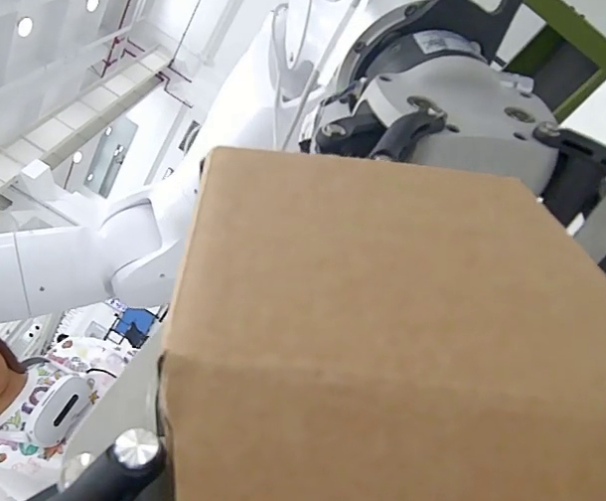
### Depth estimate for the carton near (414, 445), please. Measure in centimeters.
Approximately 6.0 cm

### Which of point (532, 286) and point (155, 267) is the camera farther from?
Point (155, 267)

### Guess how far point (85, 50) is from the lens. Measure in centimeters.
Approximately 575.8 cm

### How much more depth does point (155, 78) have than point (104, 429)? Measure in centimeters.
Approximately 583.4 cm

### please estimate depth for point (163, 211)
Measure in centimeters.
Approximately 43.7 cm

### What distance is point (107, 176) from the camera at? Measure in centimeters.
Approximately 560.0 cm

